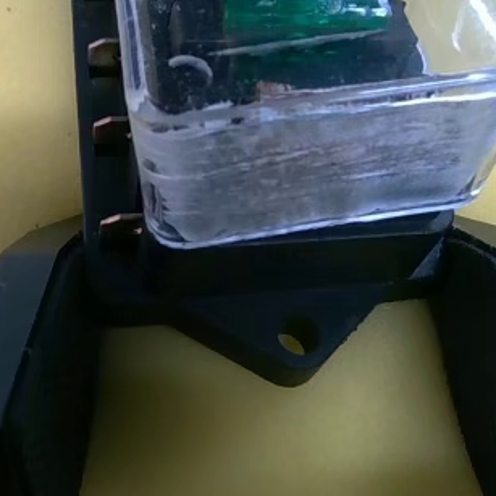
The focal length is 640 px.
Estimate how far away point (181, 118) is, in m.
0.07
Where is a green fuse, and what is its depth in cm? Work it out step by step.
Pixel: (260, 12)
Endpoints: (225, 12), (390, 12)
Span in pixels = 390 - 225 = 165 px
Physical span ≈ 1.9 cm
Depth = focal length · physical span / span in pixels = 640 · 1.9 / 165 = 7.4 cm
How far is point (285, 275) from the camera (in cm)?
8.1
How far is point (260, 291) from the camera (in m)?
0.08
